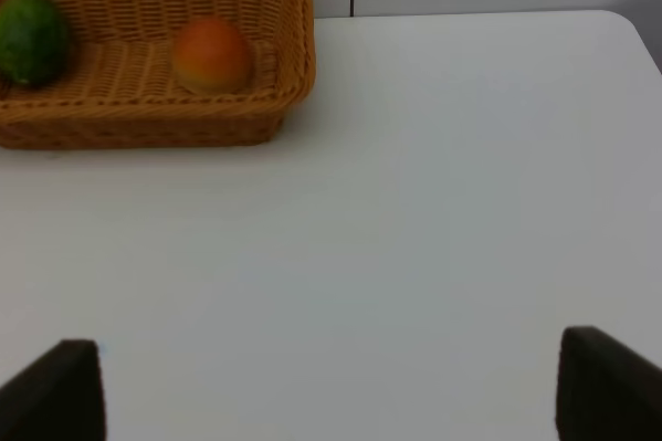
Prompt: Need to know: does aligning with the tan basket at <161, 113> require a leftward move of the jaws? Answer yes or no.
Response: Yes.

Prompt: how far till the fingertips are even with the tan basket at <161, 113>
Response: 14.6 inches.

